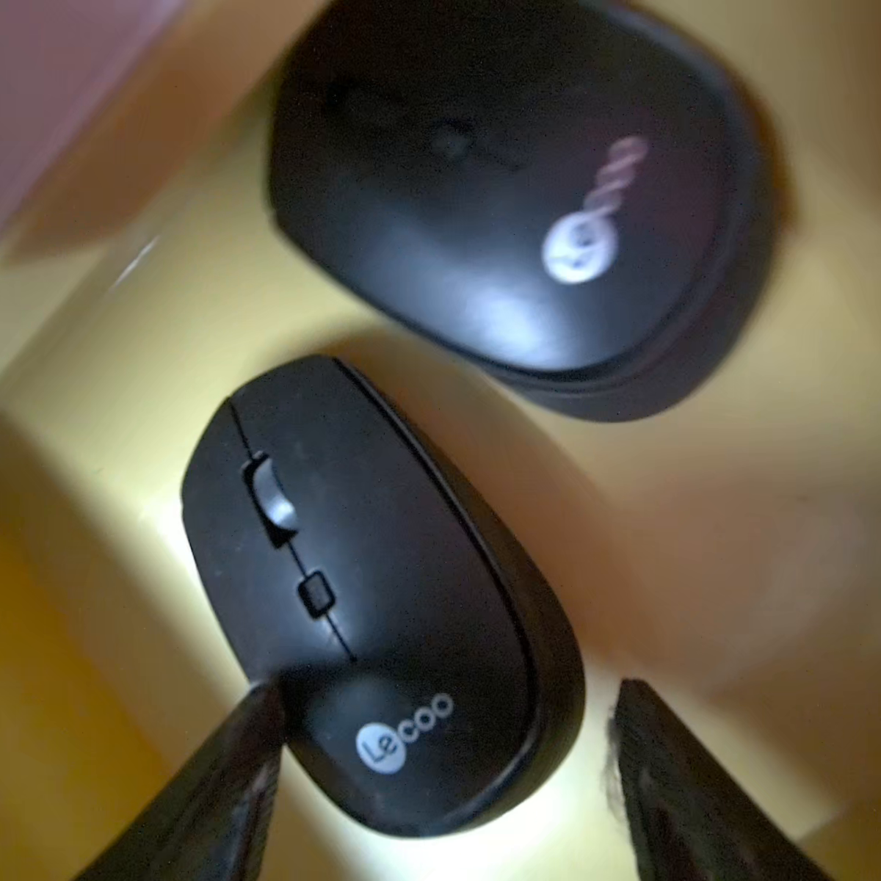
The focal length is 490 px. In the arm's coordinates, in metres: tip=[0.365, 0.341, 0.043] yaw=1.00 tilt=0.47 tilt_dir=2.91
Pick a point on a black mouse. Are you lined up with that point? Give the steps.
Black mouse: pixel (386, 603)
Spot straight below the gripper: (457, 715)
Gap right in the image: about -0.012 m
Gap up in the image: about 0.022 m
Image right, in the arm's axes = (cos(yaw), sin(yaw)) = (cos(1.00), sin(1.00)) = (0.540, 0.841)
Image up, in the arm's axes = (-sin(yaw), cos(yaw)) = (-0.841, 0.540)
Move = gap right * image right + gap up * image up = -0.012 * (0.540, 0.841) + 0.022 * (-0.841, 0.540) = (-0.025, 0.002) m
Target = tip + move = (0.365, 0.341) + (-0.025, 0.002) = (0.340, 0.343) m
Length of the move = sqrt((-0.025)^2 + 0.002^2) = 0.025 m
Lined up (within 0.02 m)? 0.025 >= 0.02, so no
